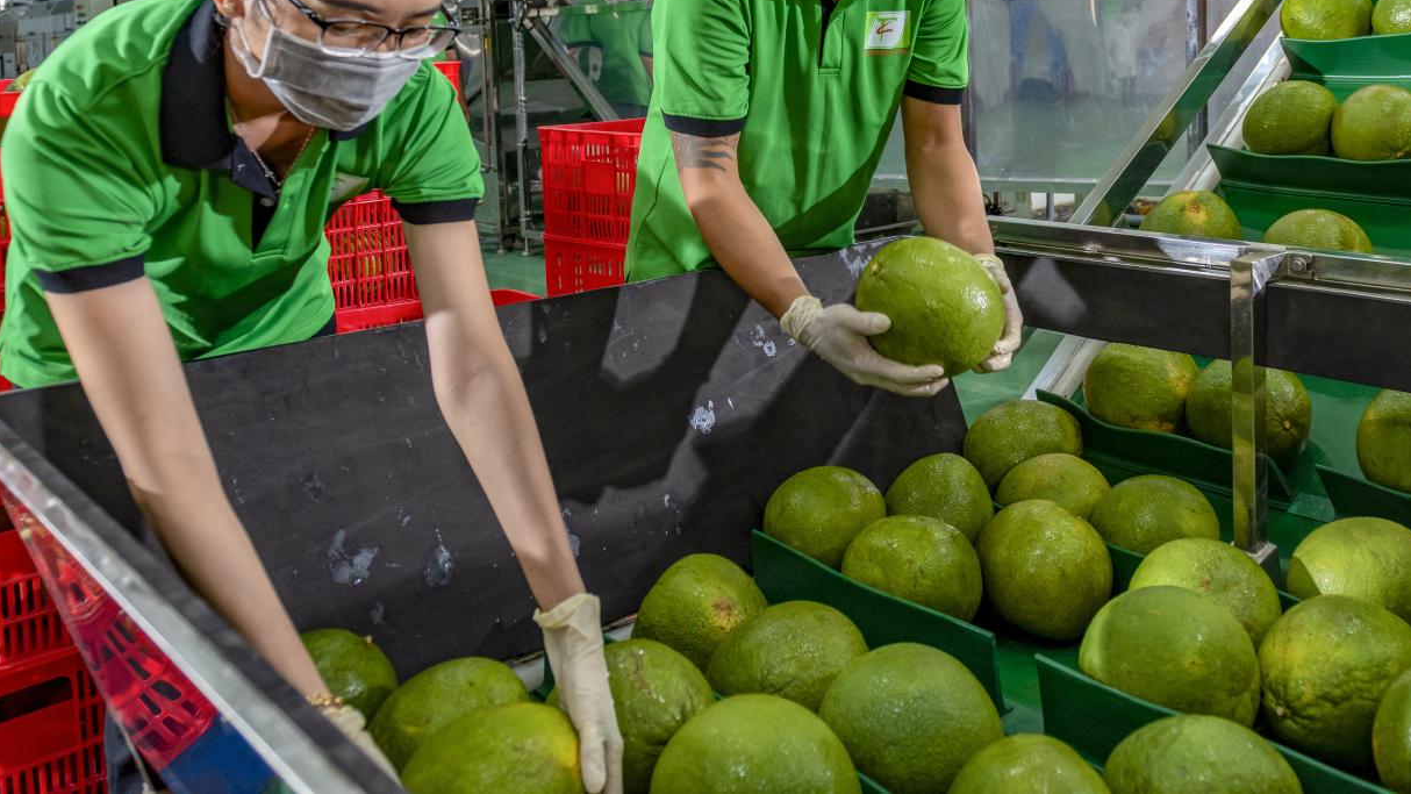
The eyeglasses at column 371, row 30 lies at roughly 1.3 m from the camera.
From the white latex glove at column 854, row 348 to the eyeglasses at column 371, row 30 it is 0.6 m.
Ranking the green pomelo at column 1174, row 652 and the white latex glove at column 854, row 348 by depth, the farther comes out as the white latex glove.
